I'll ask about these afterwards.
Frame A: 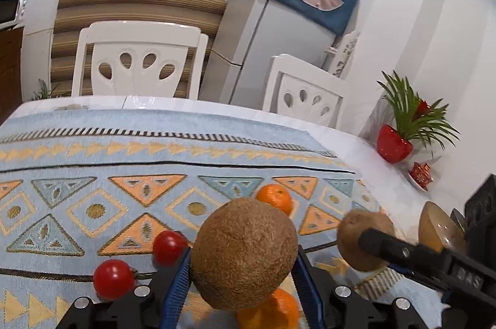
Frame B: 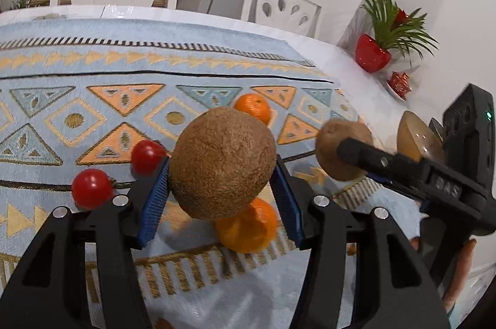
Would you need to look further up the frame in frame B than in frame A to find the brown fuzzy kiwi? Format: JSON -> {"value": "yes"}
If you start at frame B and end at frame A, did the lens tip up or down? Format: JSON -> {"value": "up"}
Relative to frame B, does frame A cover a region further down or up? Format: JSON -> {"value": "up"}
